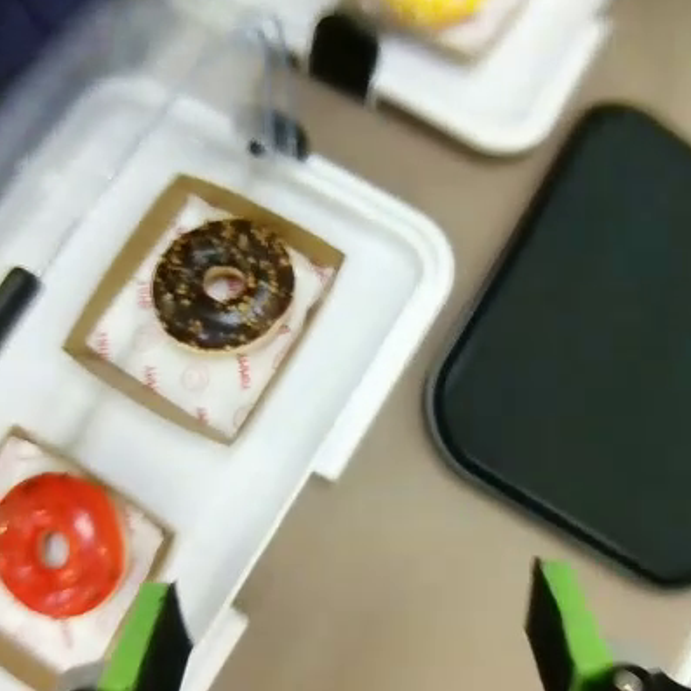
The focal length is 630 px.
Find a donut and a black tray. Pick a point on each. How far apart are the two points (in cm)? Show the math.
Donut: pixel (242, 249), depth ≈ 38.7 cm
Black tray: pixel (610, 389), depth ≈ 40.9 cm
Gap in the image plane ≈ 26.8 cm
Depth gap = 40.9 - 38.7 = 2.2 cm
Total distance = √(gap in the image plane² + depth gap²) = √(26.8² + 2.2²) = 26.9 cm
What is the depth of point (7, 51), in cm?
43.5
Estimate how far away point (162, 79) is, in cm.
23.9
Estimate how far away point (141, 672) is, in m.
0.105
